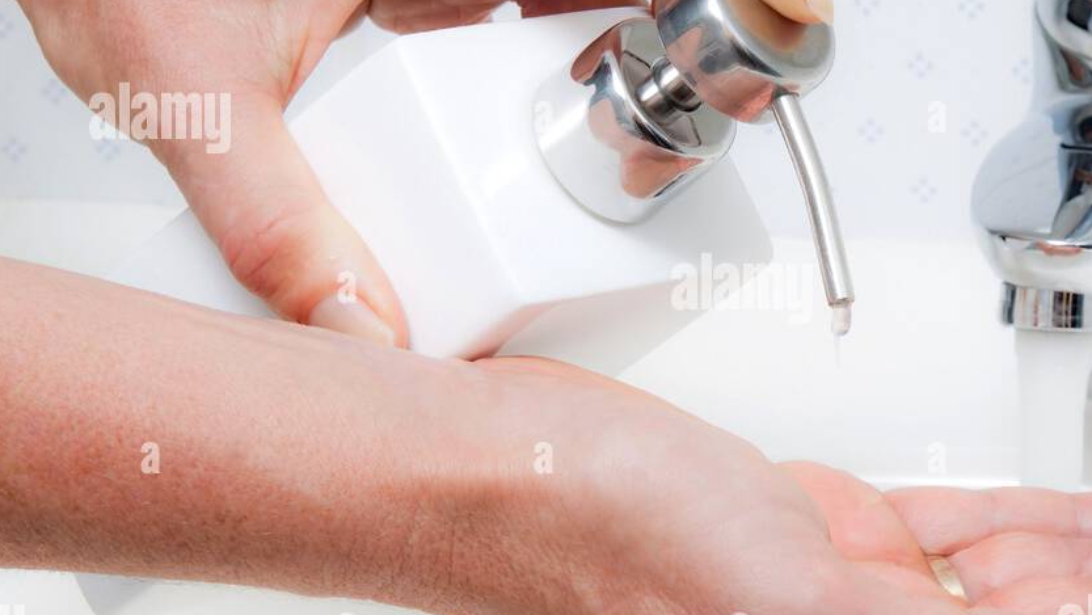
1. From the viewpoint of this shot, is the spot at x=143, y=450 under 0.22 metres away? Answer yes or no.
No
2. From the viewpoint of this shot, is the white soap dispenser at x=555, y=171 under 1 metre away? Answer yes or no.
Yes
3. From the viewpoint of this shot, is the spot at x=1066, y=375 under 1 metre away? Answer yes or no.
Yes
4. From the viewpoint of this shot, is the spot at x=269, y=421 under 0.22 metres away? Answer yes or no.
No
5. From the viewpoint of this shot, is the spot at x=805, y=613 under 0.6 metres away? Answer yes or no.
Yes
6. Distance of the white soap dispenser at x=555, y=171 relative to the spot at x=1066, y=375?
I get 13.3 centimetres.
